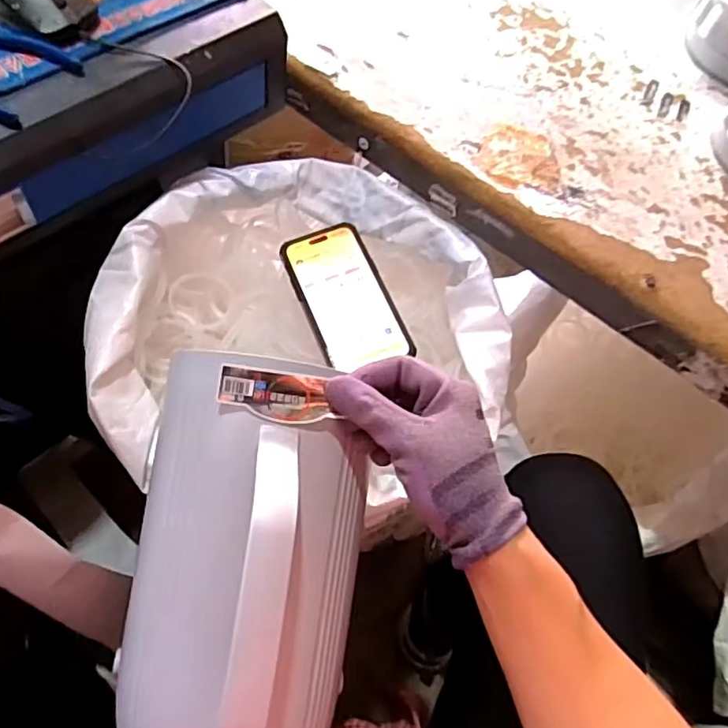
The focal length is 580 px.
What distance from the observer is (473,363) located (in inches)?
21.47

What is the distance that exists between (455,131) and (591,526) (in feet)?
1.231

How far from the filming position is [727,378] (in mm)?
503

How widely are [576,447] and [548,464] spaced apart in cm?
41.7

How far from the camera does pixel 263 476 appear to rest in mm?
337

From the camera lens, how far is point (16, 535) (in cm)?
39.8

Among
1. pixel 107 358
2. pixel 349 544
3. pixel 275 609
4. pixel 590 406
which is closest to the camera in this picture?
pixel 275 609

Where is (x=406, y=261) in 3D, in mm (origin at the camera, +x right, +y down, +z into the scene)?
(41, -105, 598)

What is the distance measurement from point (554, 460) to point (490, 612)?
193 mm

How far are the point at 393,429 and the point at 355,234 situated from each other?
0.982 ft

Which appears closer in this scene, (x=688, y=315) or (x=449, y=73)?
(x=688, y=315)

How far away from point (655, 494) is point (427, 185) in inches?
22.25

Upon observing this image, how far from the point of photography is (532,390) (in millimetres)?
871

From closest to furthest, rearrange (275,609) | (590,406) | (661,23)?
(275,609) → (661,23) → (590,406)

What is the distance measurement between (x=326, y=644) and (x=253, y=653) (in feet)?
0.298

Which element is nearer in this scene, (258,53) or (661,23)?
(258,53)

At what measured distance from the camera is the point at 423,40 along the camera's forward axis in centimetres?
62.7

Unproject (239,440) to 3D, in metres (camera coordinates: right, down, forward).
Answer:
(-0.078, 0.047, 0.358)

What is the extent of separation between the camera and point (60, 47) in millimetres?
436

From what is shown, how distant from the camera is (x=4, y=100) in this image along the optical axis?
41.0 centimetres

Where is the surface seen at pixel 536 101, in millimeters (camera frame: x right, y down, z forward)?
(174, -269, 609)

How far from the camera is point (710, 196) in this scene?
0.573m
